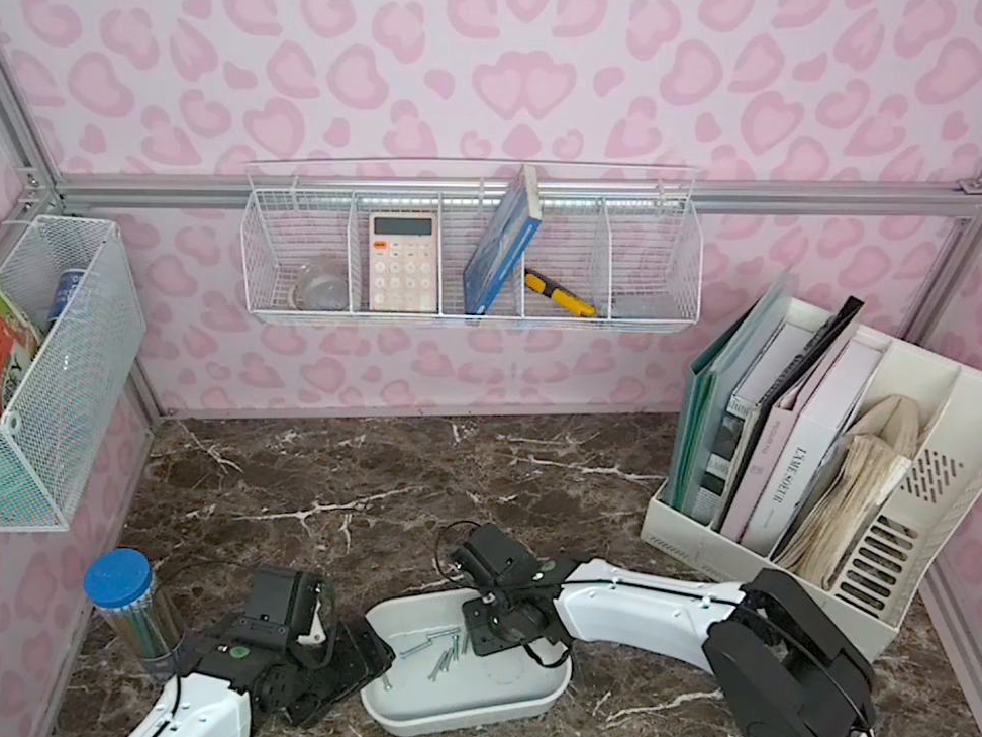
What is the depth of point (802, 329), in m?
0.980
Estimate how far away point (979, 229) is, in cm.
99.1
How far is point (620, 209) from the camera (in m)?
0.970
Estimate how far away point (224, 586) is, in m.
1.029
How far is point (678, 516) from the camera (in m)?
0.992
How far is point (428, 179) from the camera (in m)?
0.972
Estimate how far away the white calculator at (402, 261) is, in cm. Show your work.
True size: about 12.7 cm
Opposite edges: (402, 211), (402, 311)
Apparent size = 311 - 211 = 100 px
Focal length: about 760 px
Distance = focal length * true size / apparent size = 760 * 12.7 / 100 = 96.5 cm
